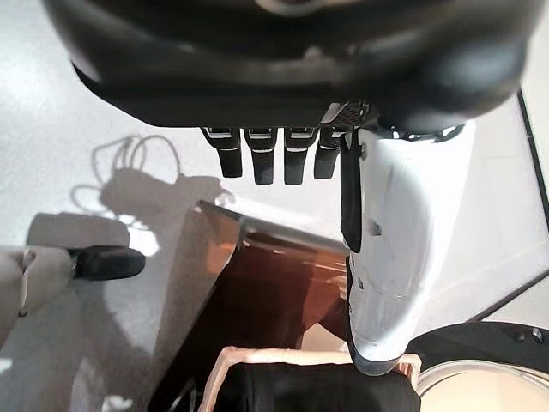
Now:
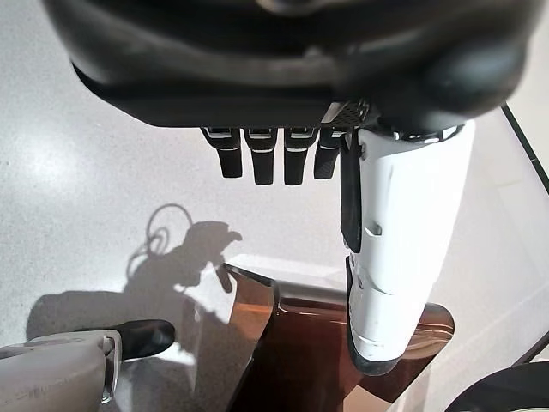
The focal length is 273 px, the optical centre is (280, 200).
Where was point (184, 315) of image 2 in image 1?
[158, 247]
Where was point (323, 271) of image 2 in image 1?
[303, 219]
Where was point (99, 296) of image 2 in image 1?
[67, 216]
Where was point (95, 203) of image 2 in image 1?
[62, 118]
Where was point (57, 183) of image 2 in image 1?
[17, 88]
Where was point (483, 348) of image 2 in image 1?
[438, 306]
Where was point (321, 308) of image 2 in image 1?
[288, 247]
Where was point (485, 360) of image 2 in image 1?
[437, 316]
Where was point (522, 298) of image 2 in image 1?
[484, 267]
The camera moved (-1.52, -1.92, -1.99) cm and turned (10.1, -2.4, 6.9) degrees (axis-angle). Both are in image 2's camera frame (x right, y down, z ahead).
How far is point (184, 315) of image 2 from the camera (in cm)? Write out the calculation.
Match in image 1: (158, 247)
Lens distortion: small
With the camera's turn undone = (158, 247) rotated by (-10.1, 2.4, -6.9) degrees = (175, 312)
Parallax in x = 175 - 184 = -9 px, too small to triangulate
Depth ≈ 56.6 cm
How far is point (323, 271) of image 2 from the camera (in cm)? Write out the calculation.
Match in image 1: (303, 219)
Lens distortion: small
With the camera's turn undone = (303, 219) rotated by (-10.1, 2.4, -6.9) degrees = (321, 265)
Parallax in y = 265 - 271 = -6 px, too small to triangulate
Depth ≈ 72.7 cm
